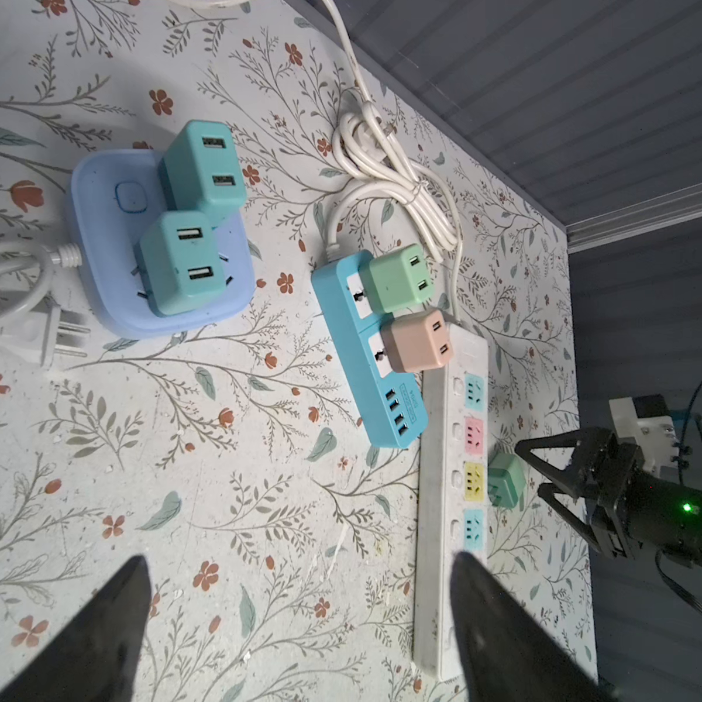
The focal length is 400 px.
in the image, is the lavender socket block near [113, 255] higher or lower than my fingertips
higher
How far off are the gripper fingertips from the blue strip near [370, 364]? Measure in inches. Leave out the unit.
9.4
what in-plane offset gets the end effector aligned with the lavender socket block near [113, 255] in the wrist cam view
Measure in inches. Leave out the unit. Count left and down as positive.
[3.8, -1.4]
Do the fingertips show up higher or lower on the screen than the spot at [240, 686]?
higher
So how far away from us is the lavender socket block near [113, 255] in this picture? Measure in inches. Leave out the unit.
8.3
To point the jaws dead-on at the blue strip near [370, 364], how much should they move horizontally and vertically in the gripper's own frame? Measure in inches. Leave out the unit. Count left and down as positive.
[-2.4, 2.6]
